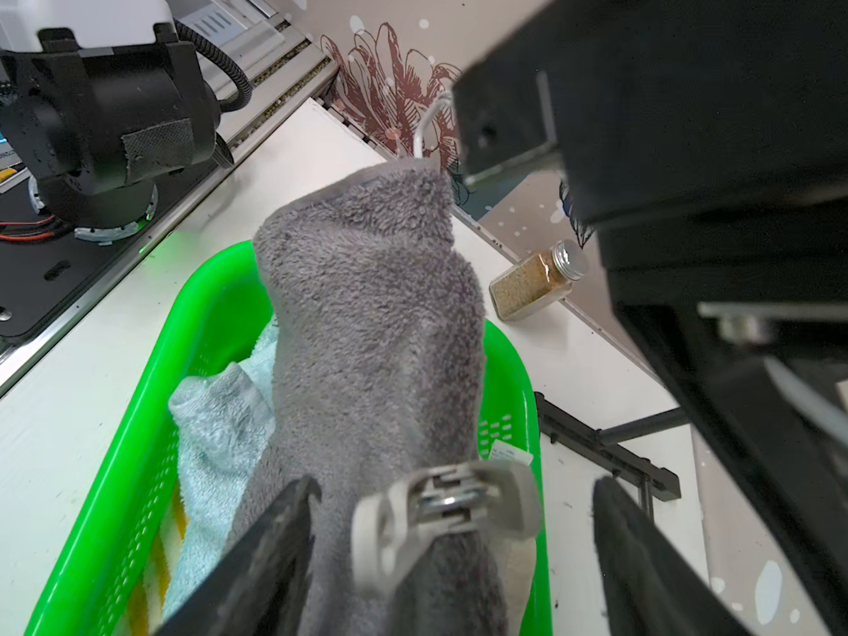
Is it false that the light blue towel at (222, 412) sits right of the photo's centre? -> Yes
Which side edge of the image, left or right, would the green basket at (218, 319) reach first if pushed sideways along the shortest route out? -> Left
